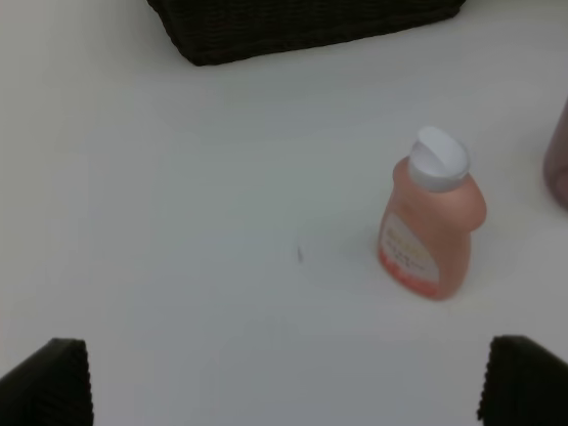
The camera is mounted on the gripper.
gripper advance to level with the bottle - 7.3 in
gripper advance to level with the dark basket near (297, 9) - 14.9 in
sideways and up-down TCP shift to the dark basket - 0.7 in right, 1.1 in up
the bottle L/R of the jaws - right
